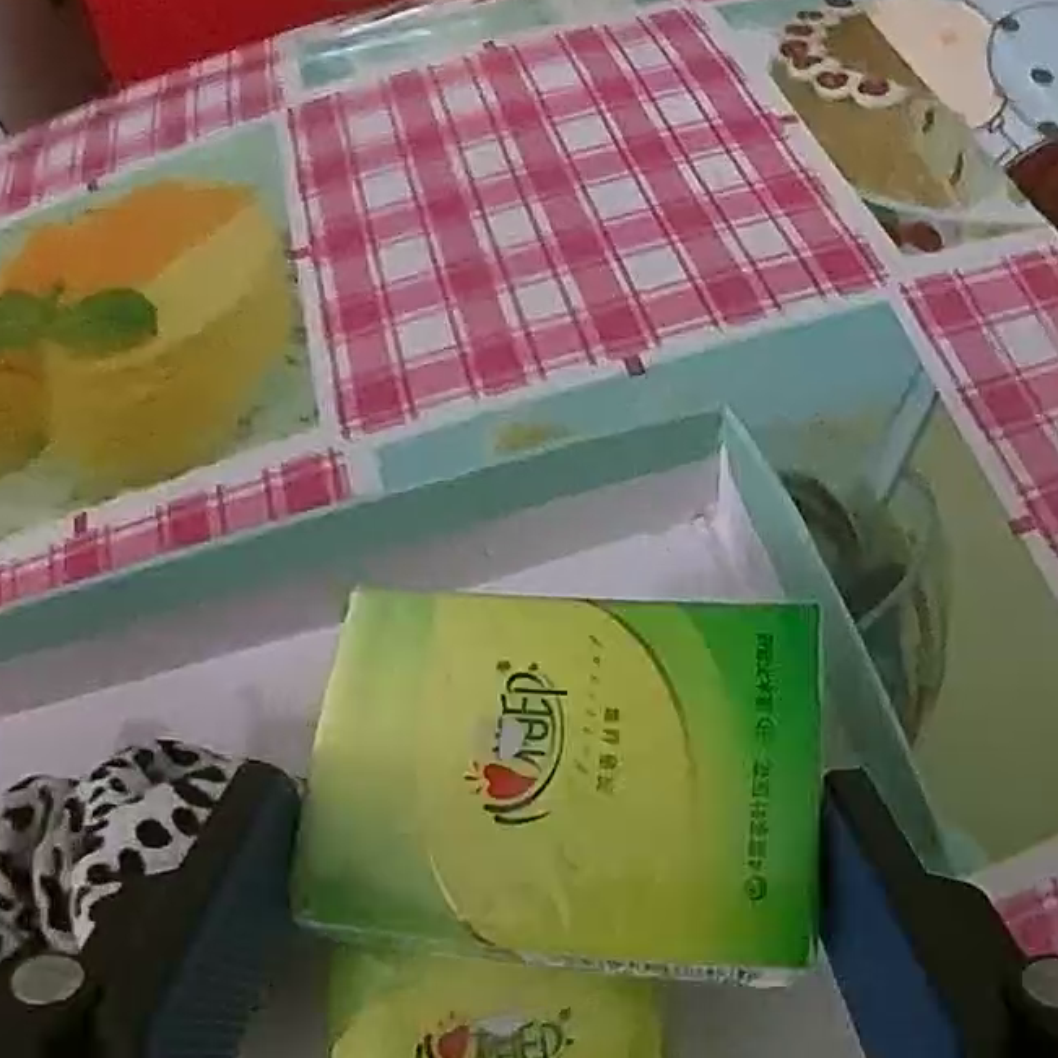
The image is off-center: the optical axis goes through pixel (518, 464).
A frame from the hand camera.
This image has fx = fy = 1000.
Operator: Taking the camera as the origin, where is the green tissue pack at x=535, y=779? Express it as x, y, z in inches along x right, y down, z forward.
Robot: (0.0, 1.2, 4.6)
